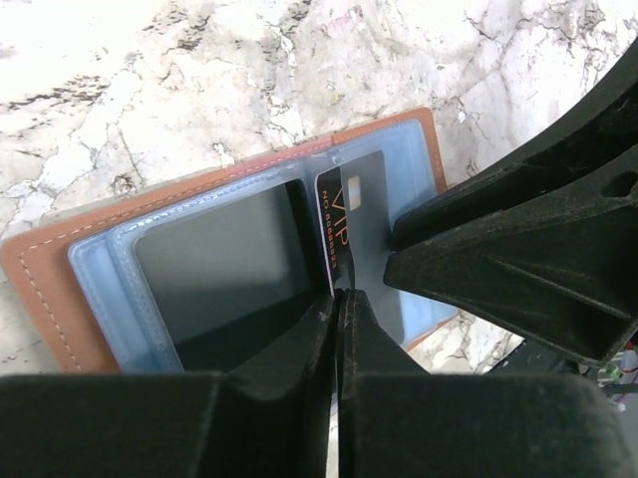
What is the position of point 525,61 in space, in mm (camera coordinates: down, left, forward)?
(-102, -119, 238)

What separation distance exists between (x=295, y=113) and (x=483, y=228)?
0.074 m

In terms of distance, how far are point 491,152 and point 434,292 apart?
0.112 meters

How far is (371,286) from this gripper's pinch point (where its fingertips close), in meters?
0.026

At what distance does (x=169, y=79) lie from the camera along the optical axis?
123 mm

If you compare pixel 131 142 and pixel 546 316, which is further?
pixel 546 316

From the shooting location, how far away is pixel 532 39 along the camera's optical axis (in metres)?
0.240

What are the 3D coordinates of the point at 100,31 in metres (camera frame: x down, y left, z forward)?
(-0.051, 0.053, 0.112)

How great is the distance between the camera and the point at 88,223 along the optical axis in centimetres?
11.4

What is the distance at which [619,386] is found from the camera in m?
0.367

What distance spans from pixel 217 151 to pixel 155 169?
1.9cm

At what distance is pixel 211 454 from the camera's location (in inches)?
1.30

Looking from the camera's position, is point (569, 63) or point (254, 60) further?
point (569, 63)

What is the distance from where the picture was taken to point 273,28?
14.0cm

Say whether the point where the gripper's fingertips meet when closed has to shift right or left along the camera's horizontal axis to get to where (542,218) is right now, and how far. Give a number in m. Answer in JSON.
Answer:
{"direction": "right", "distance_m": 0.058}

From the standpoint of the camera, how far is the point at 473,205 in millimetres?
159

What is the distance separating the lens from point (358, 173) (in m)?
0.163

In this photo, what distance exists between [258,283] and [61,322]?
0.053 meters

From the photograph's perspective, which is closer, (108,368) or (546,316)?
(108,368)

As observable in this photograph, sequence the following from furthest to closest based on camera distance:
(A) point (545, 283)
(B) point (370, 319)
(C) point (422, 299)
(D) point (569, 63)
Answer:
(D) point (569, 63) → (C) point (422, 299) → (A) point (545, 283) → (B) point (370, 319)

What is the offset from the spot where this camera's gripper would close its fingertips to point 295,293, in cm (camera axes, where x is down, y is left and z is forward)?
(-0.2, 1.5, -0.1)

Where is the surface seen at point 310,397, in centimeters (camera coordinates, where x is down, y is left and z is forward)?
(2.4, 0.1, 6.5)

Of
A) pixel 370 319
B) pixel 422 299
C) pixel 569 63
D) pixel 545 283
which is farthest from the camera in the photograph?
pixel 569 63

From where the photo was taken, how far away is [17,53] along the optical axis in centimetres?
10.3

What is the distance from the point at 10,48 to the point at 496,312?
0.508 ft

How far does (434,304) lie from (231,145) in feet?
0.408

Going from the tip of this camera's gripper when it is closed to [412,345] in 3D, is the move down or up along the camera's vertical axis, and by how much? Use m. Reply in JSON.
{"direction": "down", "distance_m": 0.030}
